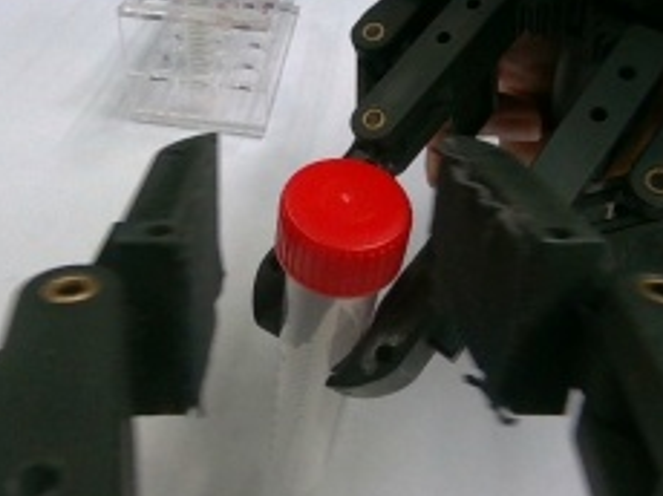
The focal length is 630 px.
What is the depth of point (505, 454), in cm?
22.8
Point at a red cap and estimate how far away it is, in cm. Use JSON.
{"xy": [344, 206], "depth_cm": 9.9}
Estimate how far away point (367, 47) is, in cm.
14.2
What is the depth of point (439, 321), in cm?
11.6
